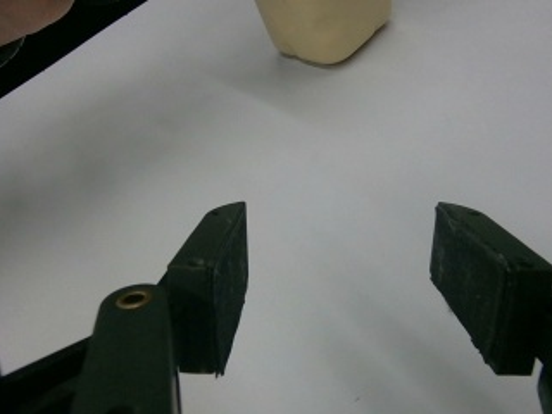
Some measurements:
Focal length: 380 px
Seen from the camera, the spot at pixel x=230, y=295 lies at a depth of 8 centimetres.
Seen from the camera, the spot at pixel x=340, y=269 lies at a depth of 18 centimetres.
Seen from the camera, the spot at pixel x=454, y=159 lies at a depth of 20 centimetres.
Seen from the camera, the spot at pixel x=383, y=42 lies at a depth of 28 centimetres.
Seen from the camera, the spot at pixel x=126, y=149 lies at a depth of 32 centimetres.
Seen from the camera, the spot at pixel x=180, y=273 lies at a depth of 7 centimetres.
